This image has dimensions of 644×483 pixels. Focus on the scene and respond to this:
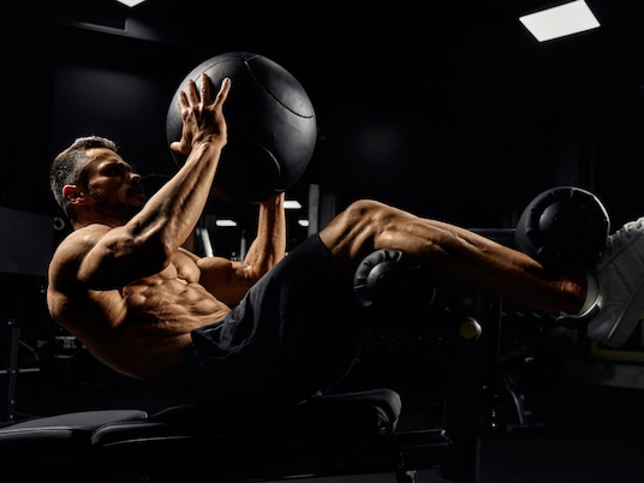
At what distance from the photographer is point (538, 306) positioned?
1.34 meters

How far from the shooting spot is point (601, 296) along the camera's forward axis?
1337 millimetres

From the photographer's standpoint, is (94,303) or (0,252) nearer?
(94,303)

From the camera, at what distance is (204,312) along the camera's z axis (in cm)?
174

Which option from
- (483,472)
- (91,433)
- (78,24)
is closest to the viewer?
(91,433)

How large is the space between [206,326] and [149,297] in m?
0.22

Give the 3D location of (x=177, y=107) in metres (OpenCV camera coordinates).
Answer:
(-0.38, -0.35, 1.70)

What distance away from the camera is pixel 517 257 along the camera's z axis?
1.35 m

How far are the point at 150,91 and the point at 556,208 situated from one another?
17.2 ft

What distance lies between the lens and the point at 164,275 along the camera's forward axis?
69.8 inches

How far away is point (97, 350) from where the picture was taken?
159 cm

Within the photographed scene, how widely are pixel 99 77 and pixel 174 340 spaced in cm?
478

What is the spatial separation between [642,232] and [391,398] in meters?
0.68

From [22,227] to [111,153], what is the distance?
2360mm

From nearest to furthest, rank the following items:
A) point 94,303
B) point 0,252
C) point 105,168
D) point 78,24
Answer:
1. point 94,303
2. point 105,168
3. point 0,252
4. point 78,24

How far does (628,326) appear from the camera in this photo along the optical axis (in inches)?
54.0

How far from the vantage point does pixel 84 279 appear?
1.42 metres

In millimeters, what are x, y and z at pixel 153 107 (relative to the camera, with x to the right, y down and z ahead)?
(-1549, -1230, 5905)

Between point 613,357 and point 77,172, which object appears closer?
point 77,172

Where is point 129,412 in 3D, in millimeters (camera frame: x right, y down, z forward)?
(-473, 420, 1581)

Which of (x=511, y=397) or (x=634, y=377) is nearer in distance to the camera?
(x=511, y=397)

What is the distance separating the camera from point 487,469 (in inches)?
116

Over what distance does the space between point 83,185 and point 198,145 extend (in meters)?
0.50
